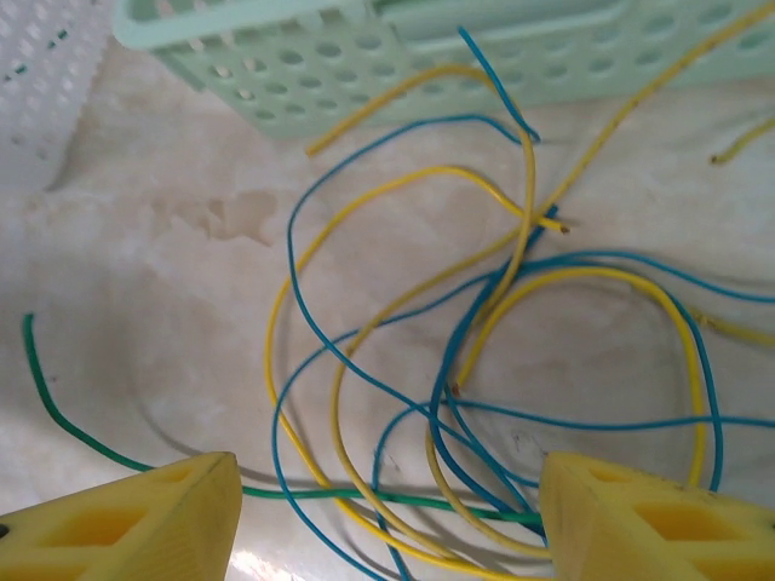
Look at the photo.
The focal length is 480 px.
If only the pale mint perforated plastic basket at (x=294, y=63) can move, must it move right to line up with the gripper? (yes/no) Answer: Yes.
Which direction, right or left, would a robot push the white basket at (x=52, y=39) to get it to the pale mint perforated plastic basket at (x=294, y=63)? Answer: right
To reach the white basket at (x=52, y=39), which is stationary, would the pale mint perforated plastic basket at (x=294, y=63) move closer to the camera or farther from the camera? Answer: farther
